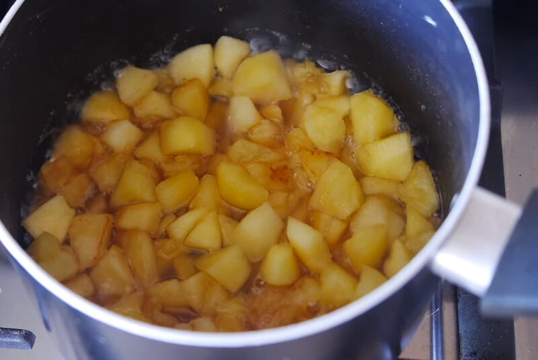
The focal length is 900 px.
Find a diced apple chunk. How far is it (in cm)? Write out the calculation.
Pixel: (262, 79)
Endpoints: (235, 74), (288, 83)
Apparent span = sqrt((288 - 235)**2 + (83 - 74)**2) = 54 px
Real span ~ 2.4 cm
Distance = focal length * real span / apparent span = 900 * 2.4 / 54 = 40.0 cm
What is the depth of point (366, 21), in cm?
38.1
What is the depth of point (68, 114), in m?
0.397
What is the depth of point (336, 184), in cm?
36.1
